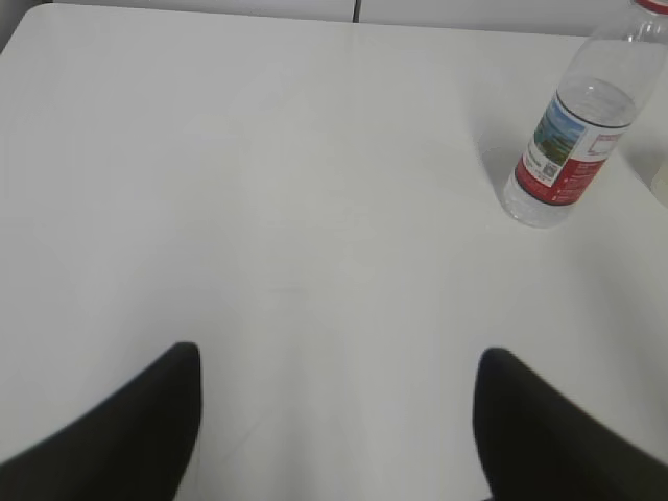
| left/right shift for the label | 172 millimetres right |
| claw tip to the bottle at (606, 86) distance | 323 millimetres |
| camera-to-label distance | 391 millimetres |
